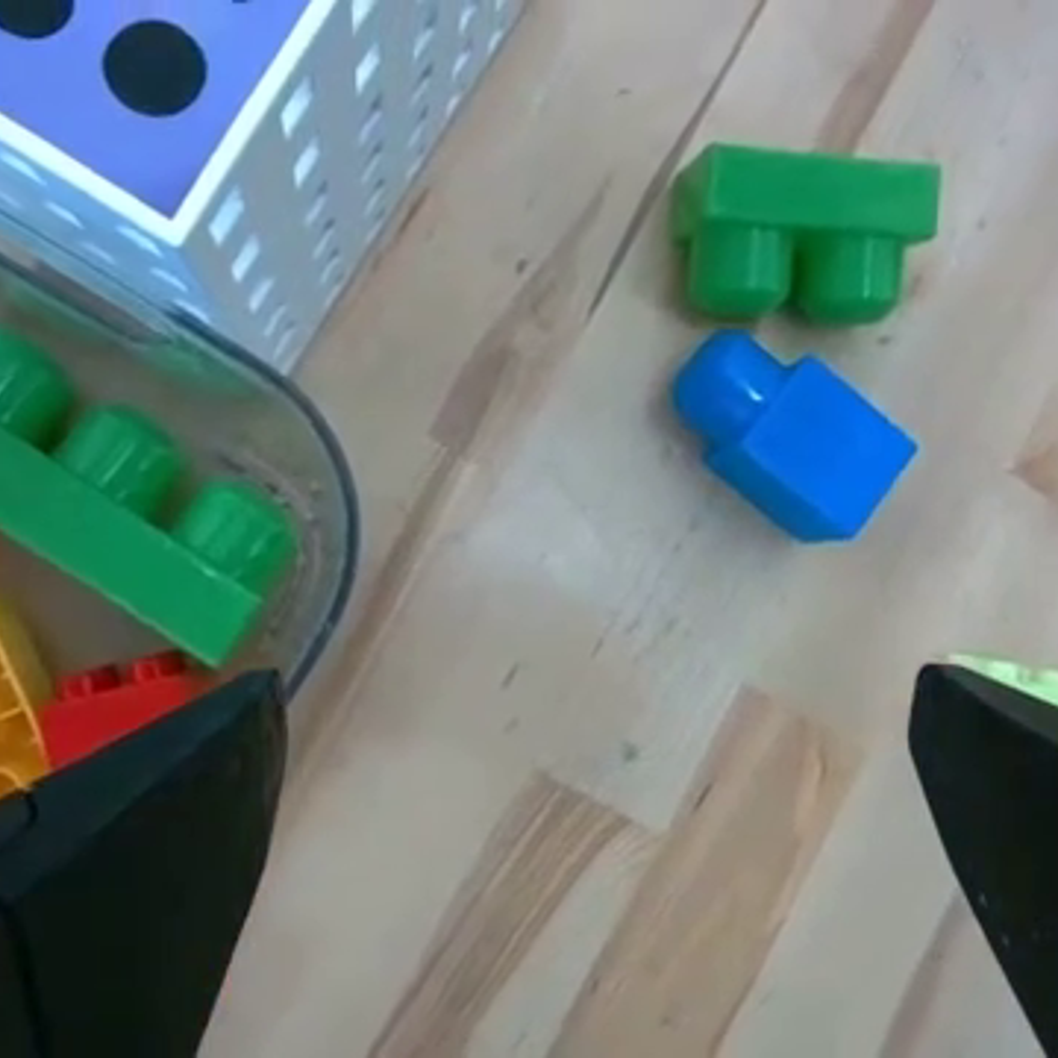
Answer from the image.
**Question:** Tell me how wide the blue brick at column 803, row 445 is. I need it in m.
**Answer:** Around 0.038 m.

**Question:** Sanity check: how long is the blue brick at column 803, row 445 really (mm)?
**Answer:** Around 60 mm.

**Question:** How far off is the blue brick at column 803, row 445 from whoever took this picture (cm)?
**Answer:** Around 23.9 cm.

